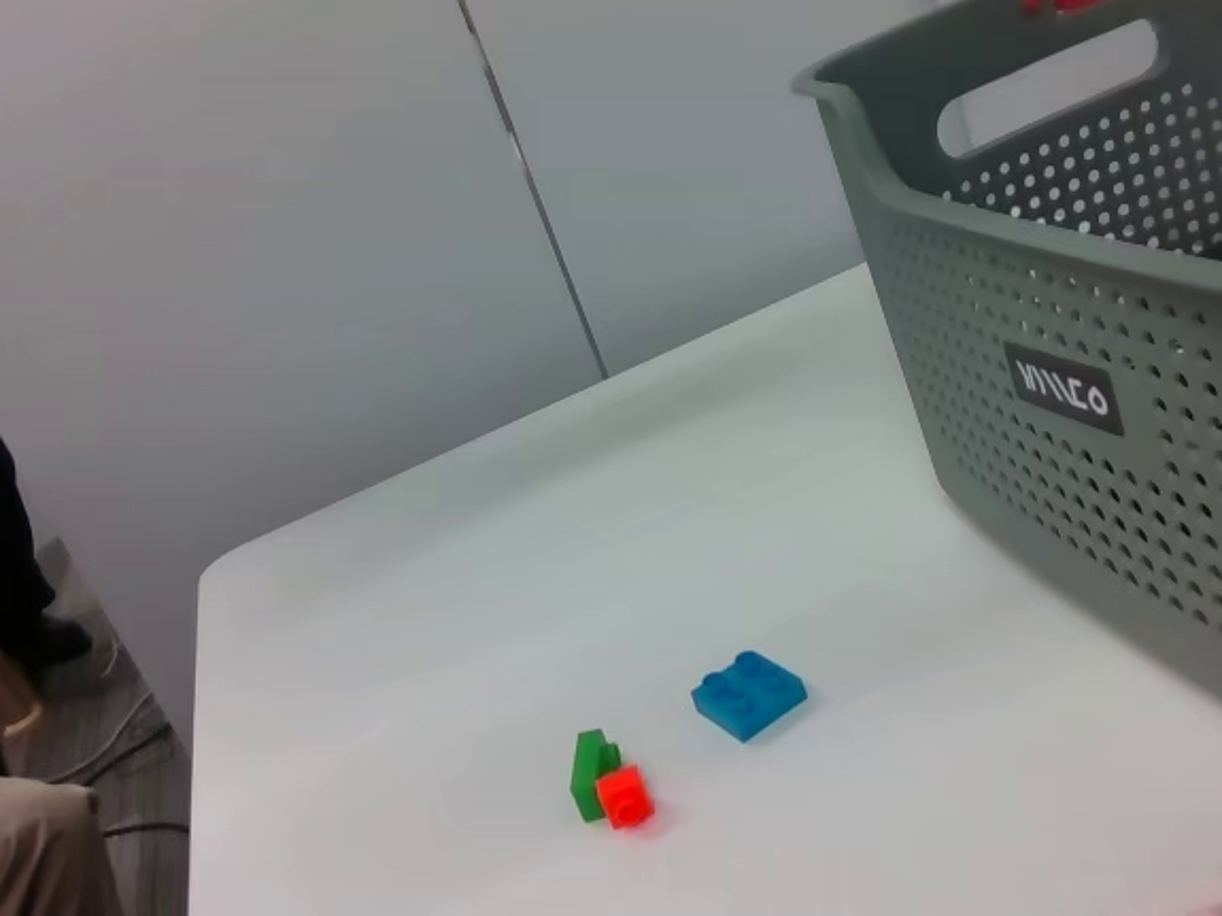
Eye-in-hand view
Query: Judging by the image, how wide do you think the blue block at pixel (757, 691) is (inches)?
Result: 1.4 inches, roughly.
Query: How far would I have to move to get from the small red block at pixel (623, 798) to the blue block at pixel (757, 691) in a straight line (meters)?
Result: They're about 0.068 meters apart.
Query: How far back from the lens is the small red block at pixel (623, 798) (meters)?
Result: Depth: 0.460 meters.
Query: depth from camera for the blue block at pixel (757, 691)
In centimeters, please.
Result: 49.3 centimeters.
